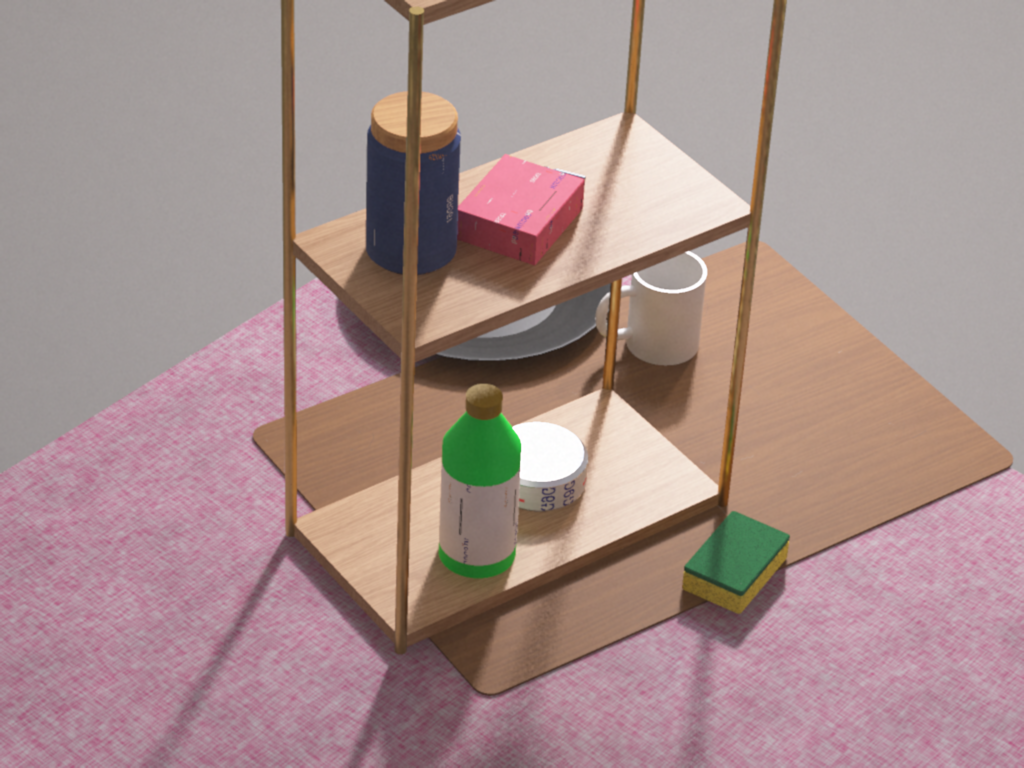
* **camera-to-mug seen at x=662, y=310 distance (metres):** 2.7
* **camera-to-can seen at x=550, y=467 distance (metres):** 2.6
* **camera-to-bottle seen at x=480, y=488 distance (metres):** 2.4
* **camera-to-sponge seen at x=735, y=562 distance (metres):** 2.5
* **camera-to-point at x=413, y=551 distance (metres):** 2.5
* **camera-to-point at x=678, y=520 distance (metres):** 2.6
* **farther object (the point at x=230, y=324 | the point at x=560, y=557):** point at x=230, y=324
